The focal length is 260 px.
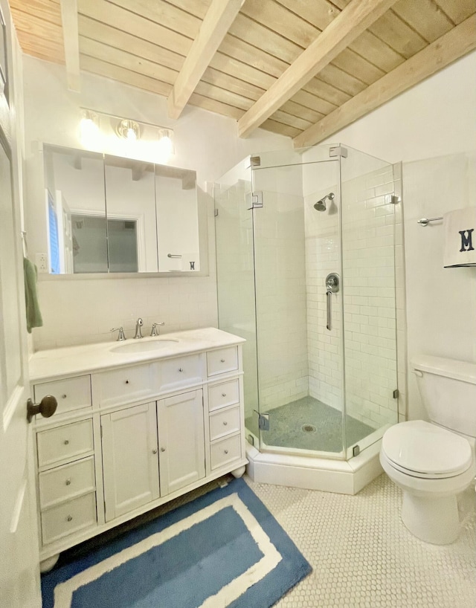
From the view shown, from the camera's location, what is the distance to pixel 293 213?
7.81ft

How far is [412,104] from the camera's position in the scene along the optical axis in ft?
5.70

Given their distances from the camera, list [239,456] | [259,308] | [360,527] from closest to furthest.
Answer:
[360,527], [239,456], [259,308]

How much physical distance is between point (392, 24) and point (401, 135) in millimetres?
605

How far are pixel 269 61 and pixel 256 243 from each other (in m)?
1.12

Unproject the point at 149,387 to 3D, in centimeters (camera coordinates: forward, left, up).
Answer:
(139, 47, -44)

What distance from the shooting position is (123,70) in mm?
1669

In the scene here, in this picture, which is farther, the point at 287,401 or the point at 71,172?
the point at 287,401

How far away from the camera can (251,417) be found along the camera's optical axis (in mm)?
1962

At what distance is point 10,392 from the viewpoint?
578 millimetres

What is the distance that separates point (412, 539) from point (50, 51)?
3.22m

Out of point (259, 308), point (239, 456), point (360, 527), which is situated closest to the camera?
point (360, 527)

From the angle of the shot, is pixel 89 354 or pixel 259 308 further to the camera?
pixel 259 308

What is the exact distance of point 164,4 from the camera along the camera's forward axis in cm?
126

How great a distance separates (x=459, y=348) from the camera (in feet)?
5.32

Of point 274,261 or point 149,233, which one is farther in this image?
point 274,261

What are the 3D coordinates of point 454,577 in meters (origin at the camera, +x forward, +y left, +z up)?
(1.12, -0.92, -1.16)

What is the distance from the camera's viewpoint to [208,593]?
109cm

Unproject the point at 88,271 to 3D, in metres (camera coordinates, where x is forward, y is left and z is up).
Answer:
(1.65, 0.93, 0.20)

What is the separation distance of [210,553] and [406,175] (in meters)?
2.49

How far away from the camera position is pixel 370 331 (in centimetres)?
207

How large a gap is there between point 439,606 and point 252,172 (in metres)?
2.39

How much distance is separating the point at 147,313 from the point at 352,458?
1642 millimetres
